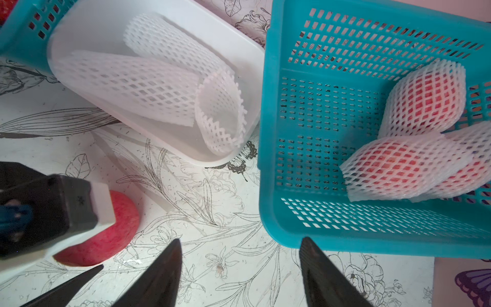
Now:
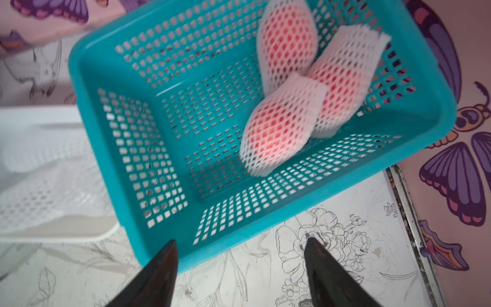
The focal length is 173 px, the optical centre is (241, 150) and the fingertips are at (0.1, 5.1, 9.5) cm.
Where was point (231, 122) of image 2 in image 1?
[333, 135]
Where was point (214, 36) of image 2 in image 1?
[361, 56]
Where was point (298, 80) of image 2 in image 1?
[447, 141]
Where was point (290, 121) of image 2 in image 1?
[428, 170]
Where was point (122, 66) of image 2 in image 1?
[297, 26]
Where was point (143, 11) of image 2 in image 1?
out of view
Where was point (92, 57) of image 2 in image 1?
[293, 2]
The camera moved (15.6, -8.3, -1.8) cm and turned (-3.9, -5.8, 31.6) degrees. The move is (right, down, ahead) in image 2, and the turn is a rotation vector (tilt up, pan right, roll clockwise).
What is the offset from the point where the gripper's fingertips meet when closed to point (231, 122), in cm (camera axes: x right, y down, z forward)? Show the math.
Same point in image 1: (333, 135)
Lens distortion: small
Without the rotation = (333, 135) rotated by (3.9, 5.8, -31.6) degrees = (331, 68)
Disparity in x = 331 - 231 = 100 px
Pixels from centre = 331 - 241 = 90 px
Depth = (focal length * move right - pixels from centre * move ahead) / disparity = (173 * 15.6 - 90 * (-1.8)) / 100 = (2698.8 - (-162)) / 100 = 2860.8 / 100 = 28.6 cm
Right of the camera ≈ -1.7 cm
Down from the camera ≈ -4.3 cm
From the fingertips = (right, down, depth) - fingertips = (-1.7, -4.3, 28.6) - (0.1, 5.1, 9.5) = (-1.8, -9.4, 19.1) cm
Between the fingers? no
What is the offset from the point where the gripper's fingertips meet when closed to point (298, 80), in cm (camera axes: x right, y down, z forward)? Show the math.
Same point in image 1: (447, 141)
Lens distortion: small
Without the rotation = (447, 141) rotated by (3.9, 5.8, -31.6) degrees = (455, -3)
Disparity in x = 455 - 298 = 157 px
Pixels from centre = 455 - 241 = 214 px
Depth = (focal length * move right - pixels from centre * move ahead) / disparity = (173 * 15.6 - 214 * (-1.8)) / 157 = (2698.8 - (-385.2)) / 157 = 3084 / 157 = 19.6 cm
Right of the camera ≈ 6.5 cm
Down from the camera ≈ -7.4 cm
From the fingertips = (right, down, depth) - fingertips = (6.5, -7.4, 19.6) - (0.1, 5.1, 9.5) = (6.4, -12.5, 10.1) cm
Between the fingers? no
